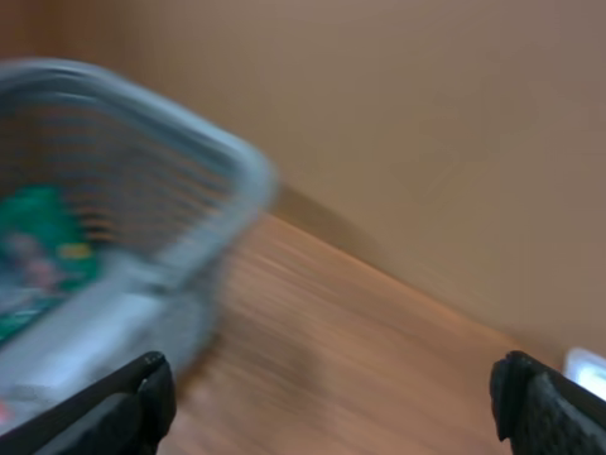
> What depth would a depth sensor at the camera report for the spot at (20, 177)? Tell me briefly.
46.7 cm from the camera.
> Depth of the spot at (253, 244) from the viewer? Tell me briefly.
Estimated at 69.2 cm.
> Guess how far the spot at (355, 20) is from the lens. Tell me briefly.
46.7 cm from the camera.
> Which is farther out, the spot at (394, 292) or the spot at (330, 424)? Answer in a sentence.
I'd go with the spot at (394, 292).
> What distance separates the spot at (229, 307) from the camera? Tell me briefly.
Looks like 60.3 cm.
> Depth reading at the spot at (133, 229)? Tell me briefly.
Looks like 54.7 cm.
